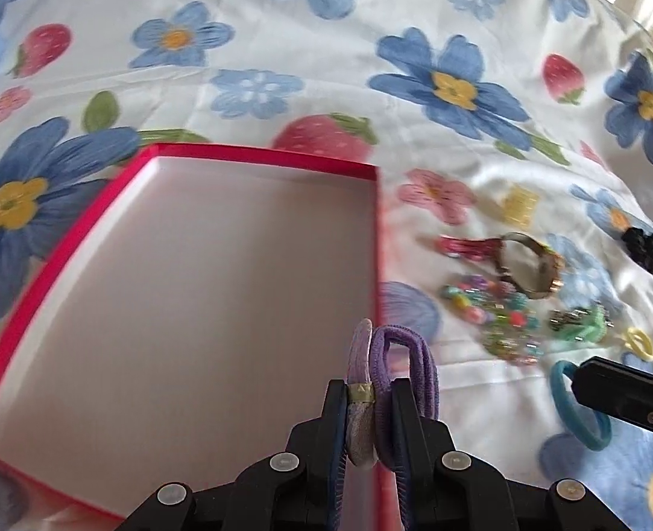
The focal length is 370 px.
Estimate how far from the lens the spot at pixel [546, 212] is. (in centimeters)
35 cm.

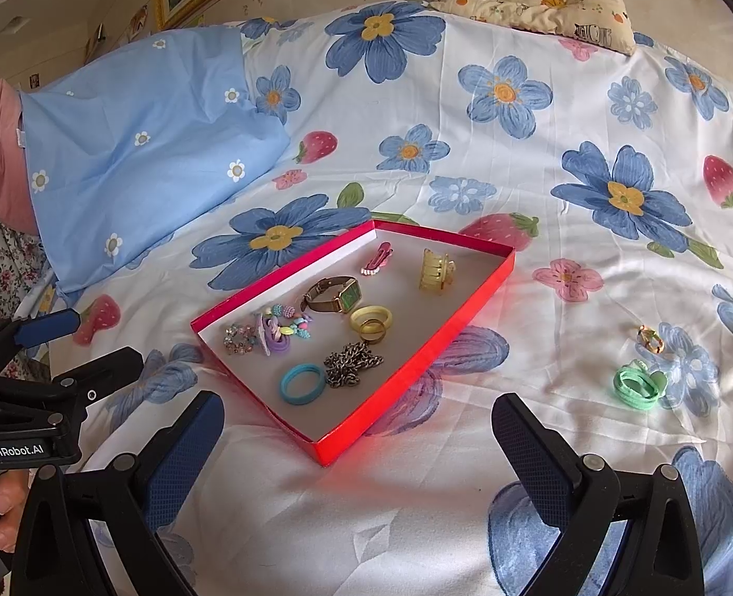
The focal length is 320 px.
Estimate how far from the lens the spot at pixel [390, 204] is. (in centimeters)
52 cm.

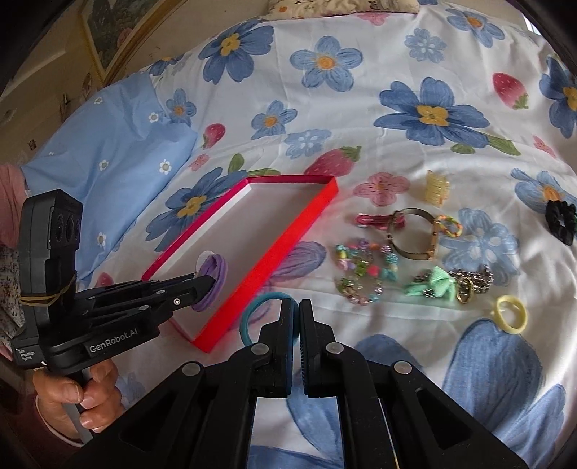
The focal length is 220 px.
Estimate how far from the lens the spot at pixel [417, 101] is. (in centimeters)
39 cm.

